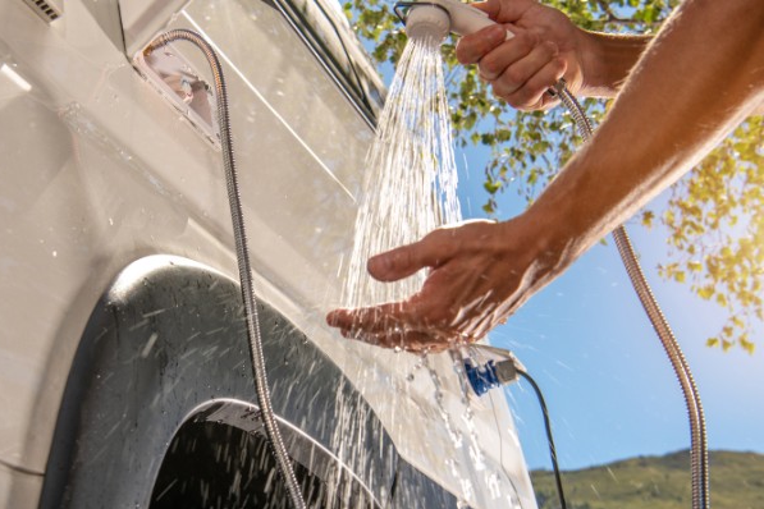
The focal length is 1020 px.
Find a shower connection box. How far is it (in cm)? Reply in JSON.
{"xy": [181, 88], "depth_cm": 141.4}
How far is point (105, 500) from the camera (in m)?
1.123
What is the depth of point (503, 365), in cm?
195.3
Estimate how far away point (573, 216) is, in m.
1.415
